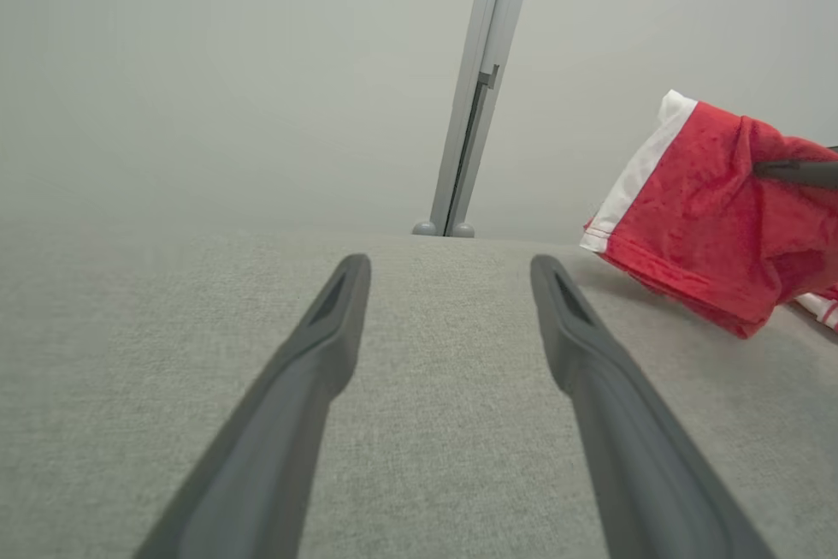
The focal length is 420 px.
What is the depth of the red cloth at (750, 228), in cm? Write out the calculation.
True span ≈ 14.6 cm
Edges: (699, 313), (804, 140)
Apparent span = √((804 − 699)² + (313 − 140)²) = 202 px
Depth = focal length × true span ÷ apparent span = 420 × 14.6 ÷ 202 = 30.4 cm
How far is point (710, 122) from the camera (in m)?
0.302
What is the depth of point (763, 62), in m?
0.727
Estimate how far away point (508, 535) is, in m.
0.166
